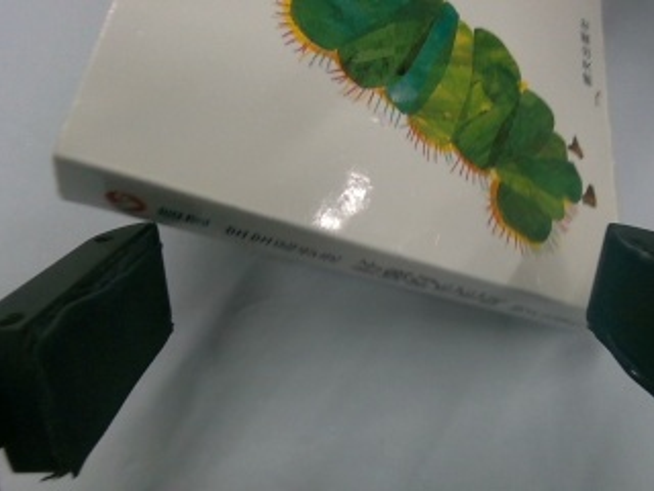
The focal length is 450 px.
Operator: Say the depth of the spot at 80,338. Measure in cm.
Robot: About 6.5 cm from the camera.
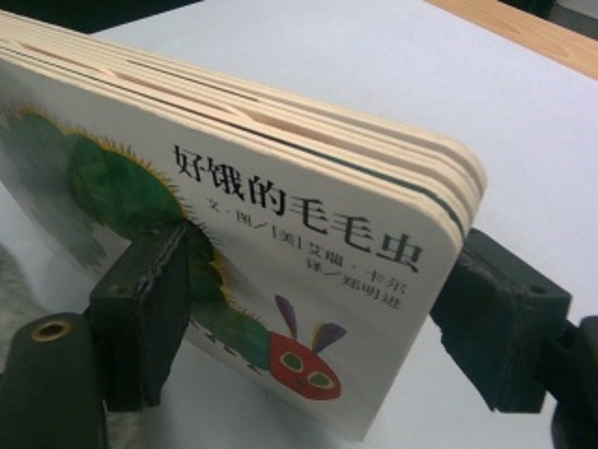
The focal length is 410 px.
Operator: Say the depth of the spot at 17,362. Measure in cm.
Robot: About 5.5 cm from the camera.
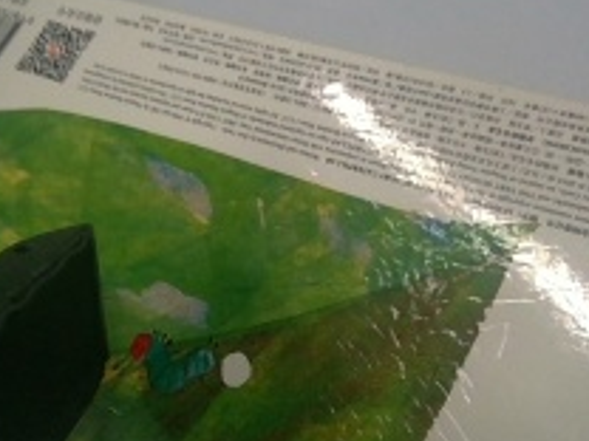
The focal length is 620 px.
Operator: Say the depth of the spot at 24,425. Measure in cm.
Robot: About 7.1 cm from the camera.
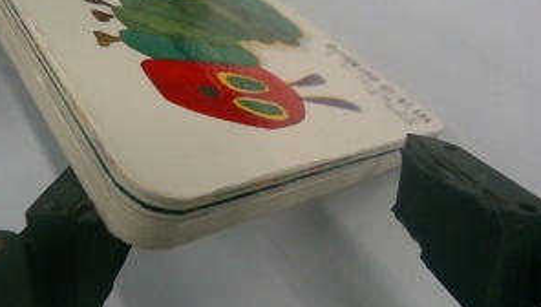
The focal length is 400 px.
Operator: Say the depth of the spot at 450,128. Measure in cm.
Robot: About 15.8 cm from the camera.
